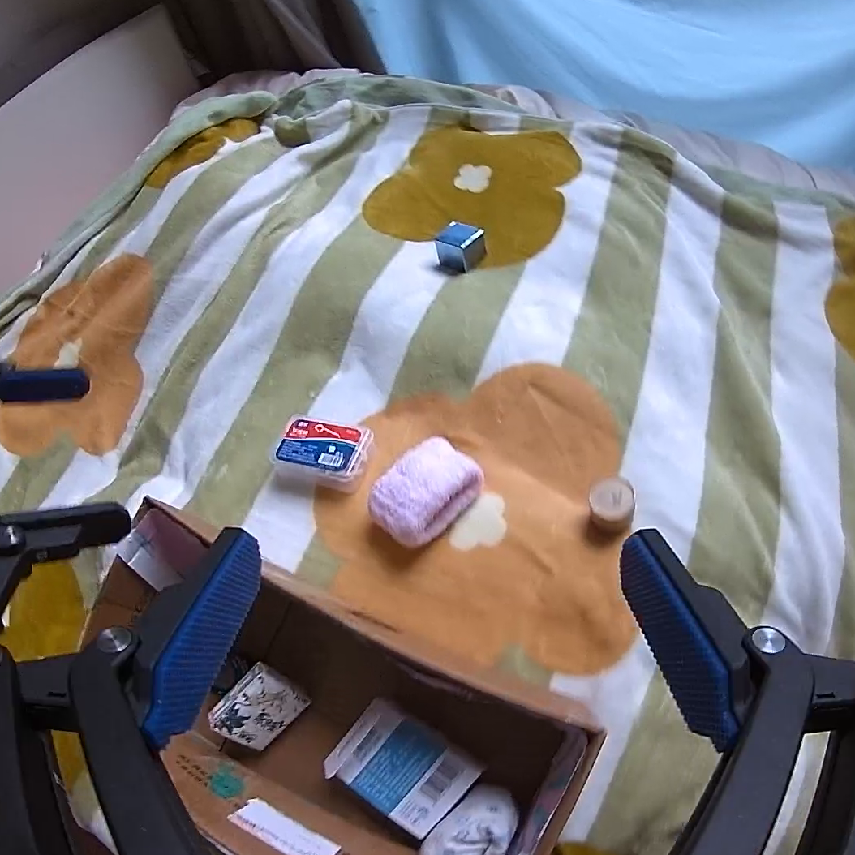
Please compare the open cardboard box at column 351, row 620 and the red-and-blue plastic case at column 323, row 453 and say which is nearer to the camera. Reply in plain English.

Of the open cardboard box at column 351, row 620 and the red-and-blue plastic case at column 323, row 453, the lower depth value goes to the open cardboard box.

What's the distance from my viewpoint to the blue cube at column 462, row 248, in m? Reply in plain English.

From where the picture was taken, the blue cube at column 462, row 248 is about 0.477 m away.

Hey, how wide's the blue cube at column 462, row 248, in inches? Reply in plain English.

The estimated width of the blue cube at column 462, row 248 is 2.1 in.

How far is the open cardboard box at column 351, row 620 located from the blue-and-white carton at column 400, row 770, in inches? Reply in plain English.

In the real scene, the open cardboard box at column 351, row 620 and the blue-and-white carton at column 400, row 770 are separated by 4.6 in, point to point.

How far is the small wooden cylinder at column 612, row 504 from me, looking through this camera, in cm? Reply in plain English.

Seen from the camera, the small wooden cylinder at column 612, row 504 lies at a depth of 32.3 cm.

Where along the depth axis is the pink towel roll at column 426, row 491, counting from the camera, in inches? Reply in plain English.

Looking through the camera, the pink towel roll at column 426, row 491 is about 13.1 in away.

